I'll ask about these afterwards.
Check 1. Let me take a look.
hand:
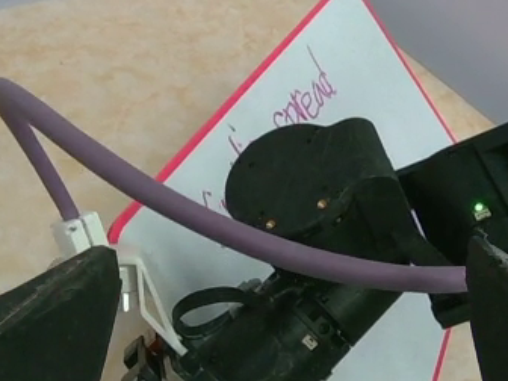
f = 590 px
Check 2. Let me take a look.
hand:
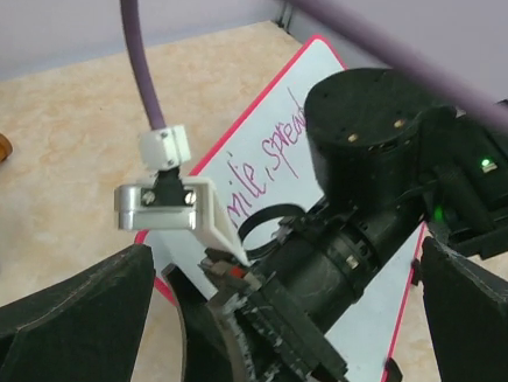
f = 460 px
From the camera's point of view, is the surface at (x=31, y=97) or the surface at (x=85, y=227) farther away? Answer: the surface at (x=31, y=97)
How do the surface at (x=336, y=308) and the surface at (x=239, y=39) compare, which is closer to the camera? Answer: the surface at (x=336, y=308)
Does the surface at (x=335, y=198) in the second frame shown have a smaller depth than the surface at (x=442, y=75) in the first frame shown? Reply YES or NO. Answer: YES
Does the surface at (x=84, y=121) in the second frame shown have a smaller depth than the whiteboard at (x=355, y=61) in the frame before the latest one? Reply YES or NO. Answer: NO
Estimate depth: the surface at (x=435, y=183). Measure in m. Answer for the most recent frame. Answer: around 0.238 metres
